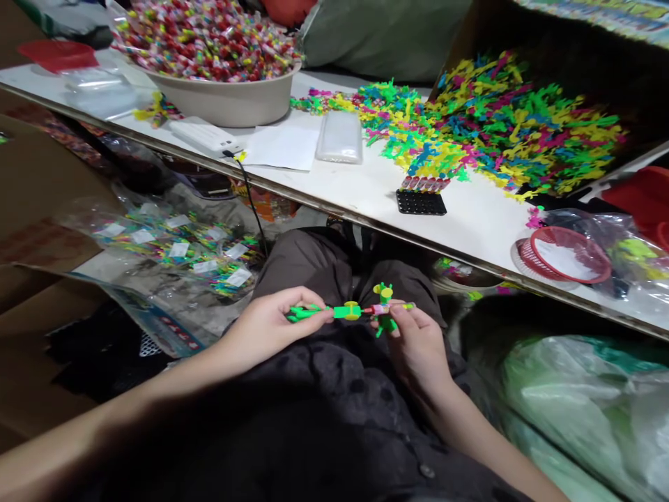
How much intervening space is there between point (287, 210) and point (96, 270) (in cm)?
80.3

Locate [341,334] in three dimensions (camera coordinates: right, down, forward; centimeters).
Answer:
(1.3, 19.4, 38.0)

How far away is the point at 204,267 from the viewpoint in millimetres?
779

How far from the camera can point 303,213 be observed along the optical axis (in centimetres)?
108.7

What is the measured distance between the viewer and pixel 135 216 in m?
0.880

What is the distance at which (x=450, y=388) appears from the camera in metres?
0.210

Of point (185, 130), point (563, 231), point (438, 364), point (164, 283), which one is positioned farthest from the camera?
point (164, 283)

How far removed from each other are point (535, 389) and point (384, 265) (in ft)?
1.424

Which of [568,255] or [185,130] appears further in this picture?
[185,130]

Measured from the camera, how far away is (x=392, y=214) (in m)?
0.418

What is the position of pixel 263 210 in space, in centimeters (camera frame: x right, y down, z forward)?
(-31.3, -24.2, 99.7)

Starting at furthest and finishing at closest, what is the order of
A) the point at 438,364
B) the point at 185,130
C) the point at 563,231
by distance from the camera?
1. the point at 185,130
2. the point at 563,231
3. the point at 438,364

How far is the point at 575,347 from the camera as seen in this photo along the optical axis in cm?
45.0

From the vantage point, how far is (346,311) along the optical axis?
22.7 cm

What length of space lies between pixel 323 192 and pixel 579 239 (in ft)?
1.622

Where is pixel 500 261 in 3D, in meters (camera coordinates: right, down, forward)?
(0.308, 0.025, 0.383)

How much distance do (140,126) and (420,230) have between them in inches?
26.10

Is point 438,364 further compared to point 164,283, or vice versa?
point 164,283

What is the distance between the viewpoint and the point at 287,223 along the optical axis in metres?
1.086

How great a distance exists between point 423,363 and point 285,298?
16.0 centimetres

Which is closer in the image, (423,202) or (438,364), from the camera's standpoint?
(438,364)

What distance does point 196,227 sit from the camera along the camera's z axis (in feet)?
2.811

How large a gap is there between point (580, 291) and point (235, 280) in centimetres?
87.7
